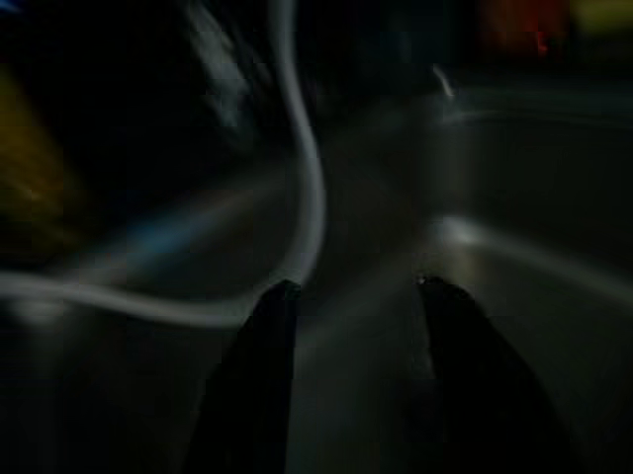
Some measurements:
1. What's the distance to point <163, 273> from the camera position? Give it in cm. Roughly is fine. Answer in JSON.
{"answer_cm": 33}
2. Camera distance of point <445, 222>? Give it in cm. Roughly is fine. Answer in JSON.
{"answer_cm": 52}
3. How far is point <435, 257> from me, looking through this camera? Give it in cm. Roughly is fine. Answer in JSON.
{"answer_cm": 51}
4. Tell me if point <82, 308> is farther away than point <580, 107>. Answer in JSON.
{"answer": false}
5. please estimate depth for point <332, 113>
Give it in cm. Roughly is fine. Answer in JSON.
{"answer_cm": 41}
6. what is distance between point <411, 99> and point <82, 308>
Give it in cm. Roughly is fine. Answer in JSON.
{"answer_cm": 38}
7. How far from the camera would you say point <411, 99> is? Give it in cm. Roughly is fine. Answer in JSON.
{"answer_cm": 45}
